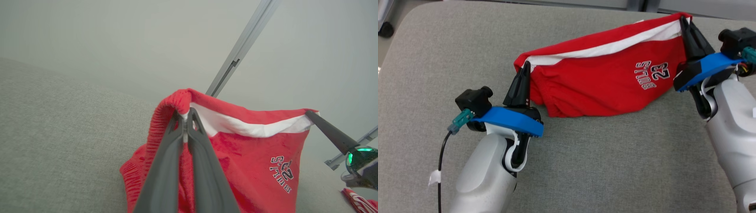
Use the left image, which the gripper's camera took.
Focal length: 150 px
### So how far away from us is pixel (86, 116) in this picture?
About 21.7 cm from the camera.

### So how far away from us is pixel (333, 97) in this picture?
About 70.8 cm from the camera.

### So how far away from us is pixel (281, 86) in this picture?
About 66.2 cm from the camera.

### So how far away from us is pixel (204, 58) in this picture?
About 55.8 cm from the camera.

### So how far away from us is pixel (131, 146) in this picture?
About 20.7 cm from the camera.

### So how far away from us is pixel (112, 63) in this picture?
About 53.3 cm from the camera.

